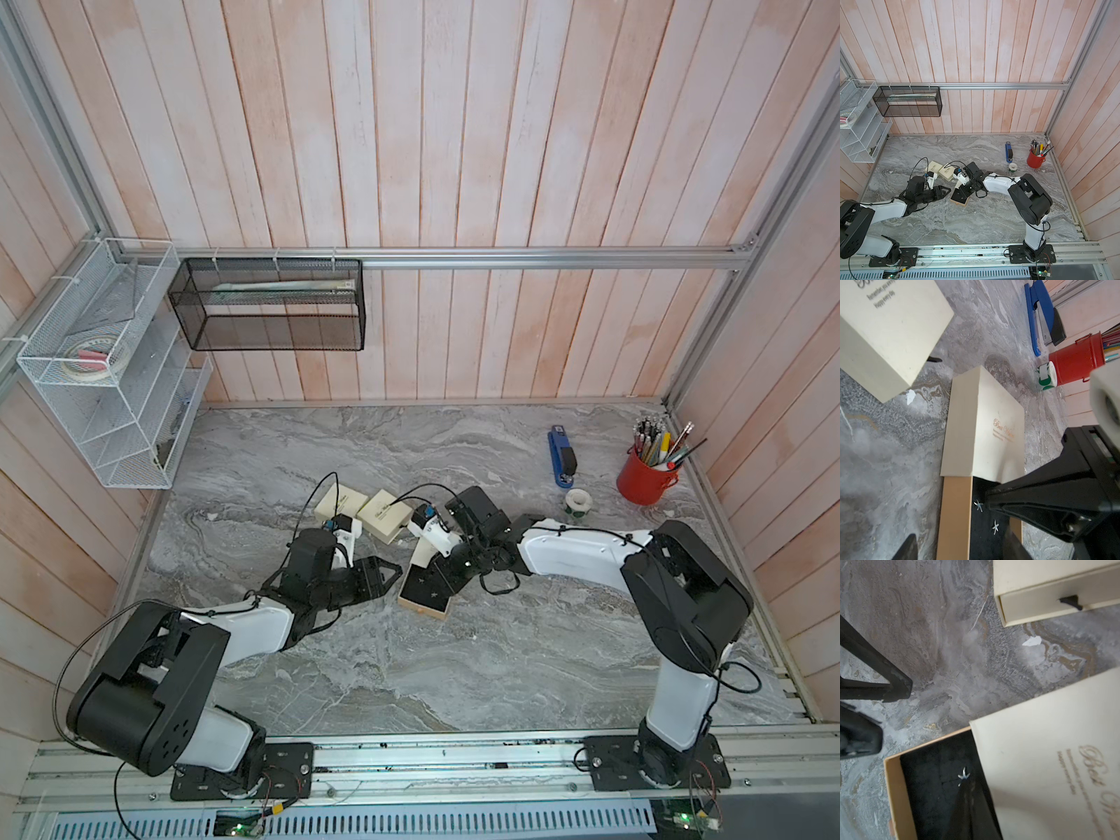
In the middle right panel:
**Question:** The jewelry box located at (982, 431) — how far ahead of the fingertips along the approach axis?
[A] 6.6cm
[B] 3.4cm
**Answer:** A

**Question:** Where does the jewelry box located at (982, 431) sit laterally compared with the fingertips in centimeters?
**Answer:** Right 1.8cm.

**Question:** Quick one: in the hand's frame, is the jewelry box located at (982, 431) up or down from the tool line, and how far?
[A] down 3.0cm
[B] up 3.0cm
**Answer:** B

